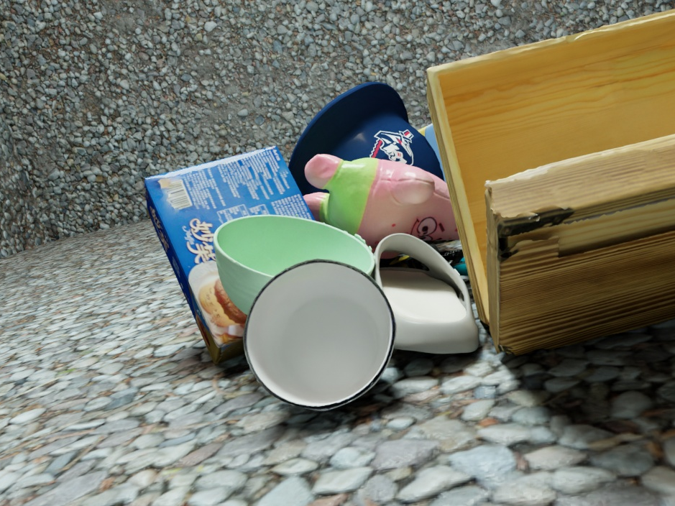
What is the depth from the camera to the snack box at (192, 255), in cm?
72.6
